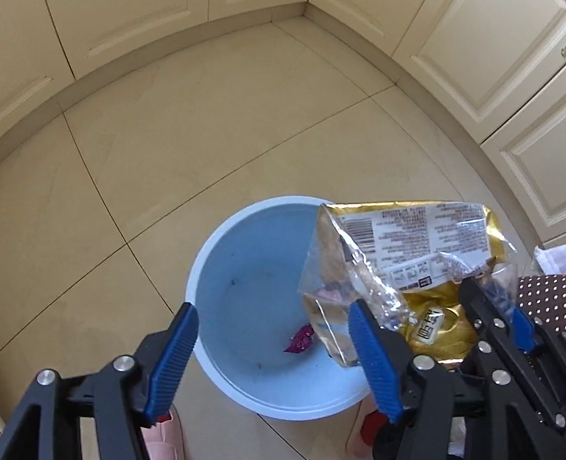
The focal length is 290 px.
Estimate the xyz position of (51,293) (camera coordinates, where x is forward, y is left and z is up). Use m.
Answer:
(0.451, 0.494, -0.136)

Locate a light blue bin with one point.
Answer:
(251, 267)

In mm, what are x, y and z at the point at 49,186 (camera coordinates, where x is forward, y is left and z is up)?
(521, 569, 108)

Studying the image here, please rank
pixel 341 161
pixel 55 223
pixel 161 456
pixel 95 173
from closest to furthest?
pixel 161 456 < pixel 55 223 < pixel 95 173 < pixel 341 161

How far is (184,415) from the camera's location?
43.8 centimetres

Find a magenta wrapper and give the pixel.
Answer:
(301,339)

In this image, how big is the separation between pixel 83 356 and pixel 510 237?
1233mm

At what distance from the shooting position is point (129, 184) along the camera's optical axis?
565mm

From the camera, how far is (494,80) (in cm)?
55.6

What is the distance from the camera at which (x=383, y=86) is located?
0.836 meters

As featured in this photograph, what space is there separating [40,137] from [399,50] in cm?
111.2

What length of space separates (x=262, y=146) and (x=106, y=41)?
19.42 inches

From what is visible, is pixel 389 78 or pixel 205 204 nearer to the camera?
pixel 205 204

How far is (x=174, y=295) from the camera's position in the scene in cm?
51.3

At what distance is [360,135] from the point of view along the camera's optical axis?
0.732 metres

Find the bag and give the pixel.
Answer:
[409, 258]

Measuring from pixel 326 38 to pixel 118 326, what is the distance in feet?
3.616

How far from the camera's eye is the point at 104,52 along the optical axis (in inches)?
19.88

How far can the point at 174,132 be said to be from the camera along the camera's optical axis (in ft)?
2.060

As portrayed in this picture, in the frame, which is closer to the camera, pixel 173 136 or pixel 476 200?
pixel 173 136
